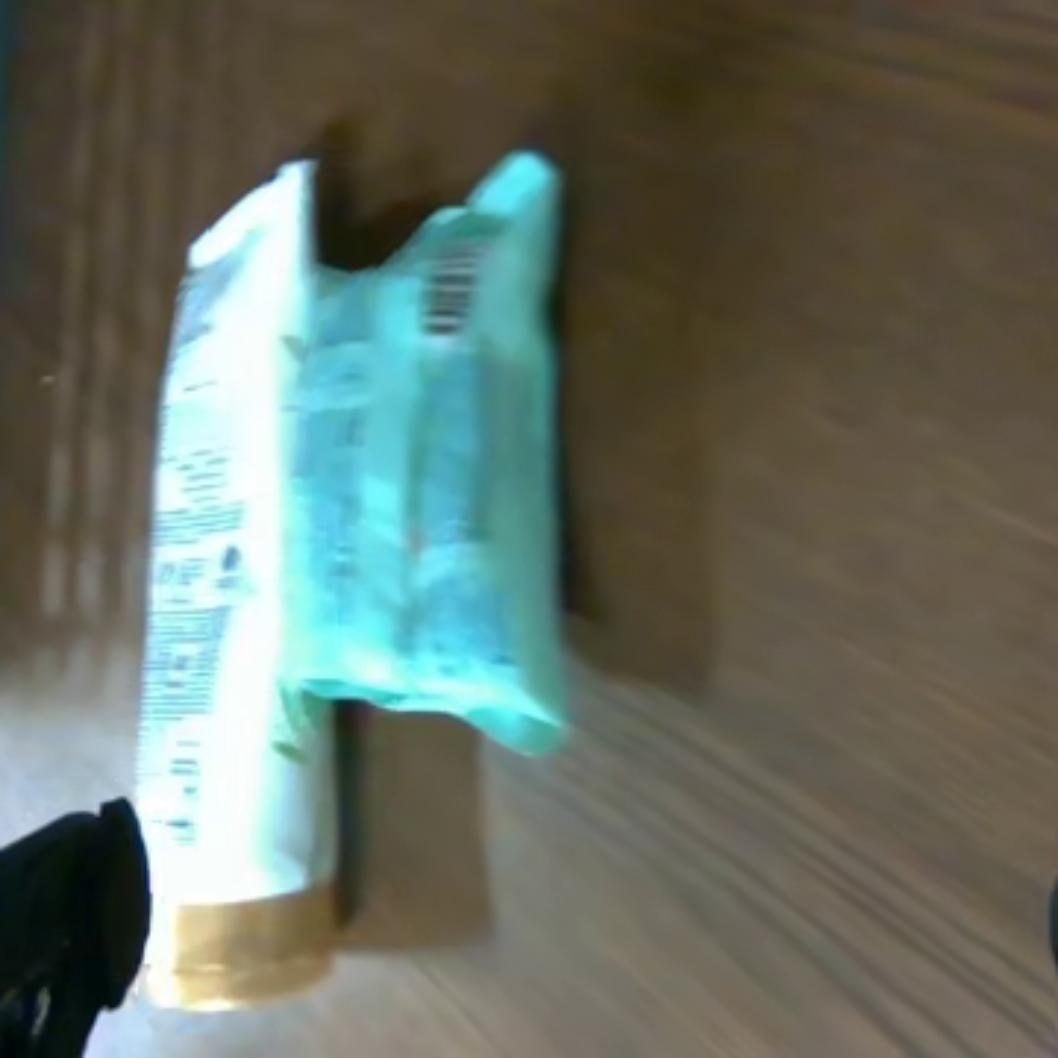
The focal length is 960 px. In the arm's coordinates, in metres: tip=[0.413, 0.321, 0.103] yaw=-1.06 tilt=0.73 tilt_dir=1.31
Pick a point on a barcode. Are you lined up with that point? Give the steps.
Barcode: pixel (456, 265)
Where the gripper would land if lowered vertically: (879, 734)
Error right in the picture ≈ -0.085 m
Error up in the picture ≈ 0.099 m
Picture right, in the arm's axes = (cos(yaw), sin(yaw)) = (cos(-1.06), sin(-1.06)) = (0.489, -0.872)
Picture up, in the arm's axes = (-sin(yaw), cos(yaw)) = (0.872, 0.489)
Move = error right × picture right + error up × picture up = -0.085 × (0.489, -0.872) + 0.099 × (0.872, 0.489) = (0.045, 0.123) m
Goal = tip + move = (0.413, 0.321) + (0.045, 0.123) = (0.458, 0.444) m
Distance to move = √(0.045² + 0.123²) = 0.131 m
Lined up (within 0.02 m)? 0.131 ≥ 0.02, so no
